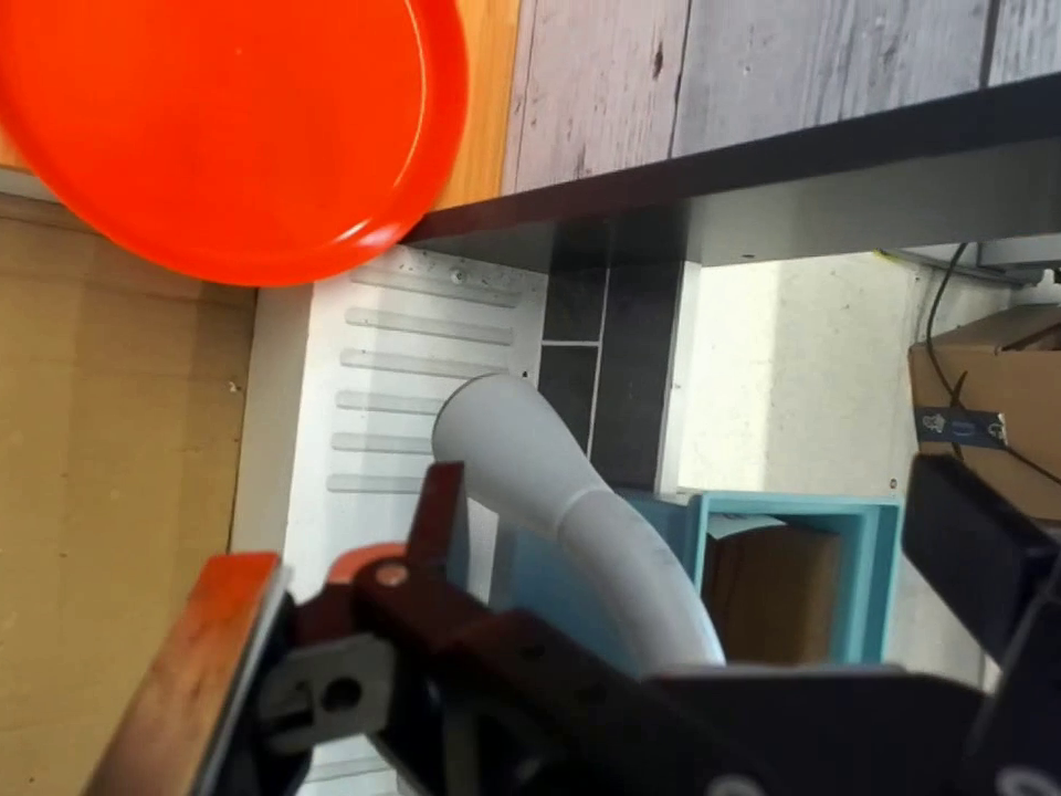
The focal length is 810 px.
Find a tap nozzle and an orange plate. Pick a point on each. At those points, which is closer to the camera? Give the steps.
Tap nozzle: pixel (554, 486), depth: about 23.4 cm
Orange plate: pixel (211, 123), depth: about 31.3 cm
Depths: 23.4 < 31.3
Answer: tap nozzle
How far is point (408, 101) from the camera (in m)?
0.351
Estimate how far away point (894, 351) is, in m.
1.629
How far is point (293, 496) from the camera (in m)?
0.346
